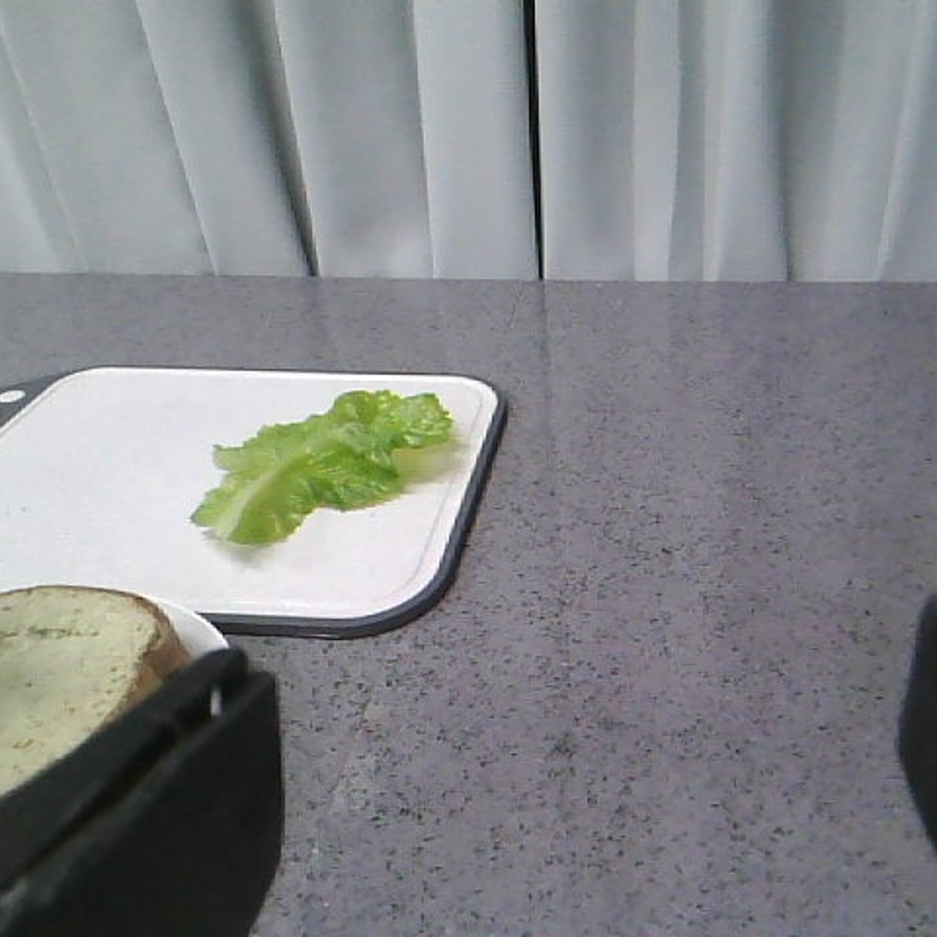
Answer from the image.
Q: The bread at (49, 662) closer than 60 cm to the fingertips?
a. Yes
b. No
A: a
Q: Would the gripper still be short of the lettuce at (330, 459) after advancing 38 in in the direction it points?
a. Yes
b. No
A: b
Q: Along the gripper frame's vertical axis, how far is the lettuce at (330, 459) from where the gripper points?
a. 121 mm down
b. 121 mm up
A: a
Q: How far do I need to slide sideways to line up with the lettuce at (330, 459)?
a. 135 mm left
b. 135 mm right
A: a
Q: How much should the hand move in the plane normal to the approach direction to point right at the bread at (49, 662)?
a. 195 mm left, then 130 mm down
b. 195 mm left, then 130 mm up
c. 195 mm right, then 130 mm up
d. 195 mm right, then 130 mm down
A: a
